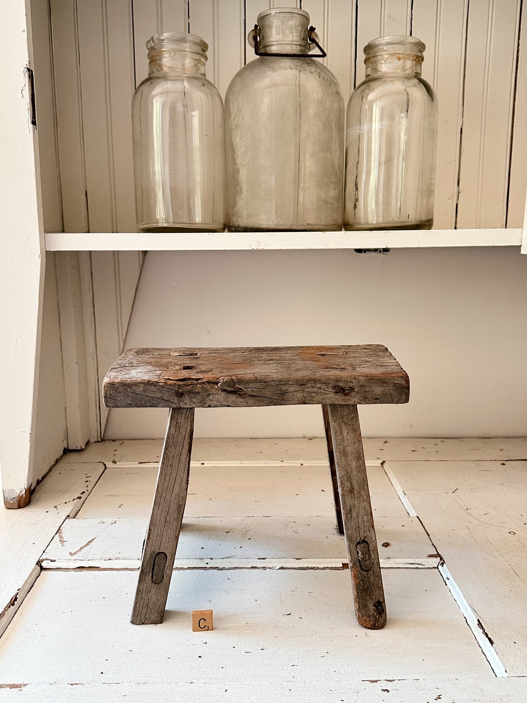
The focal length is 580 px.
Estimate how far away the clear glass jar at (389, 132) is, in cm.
98.2
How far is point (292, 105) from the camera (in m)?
0.974
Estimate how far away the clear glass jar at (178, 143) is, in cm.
98.4
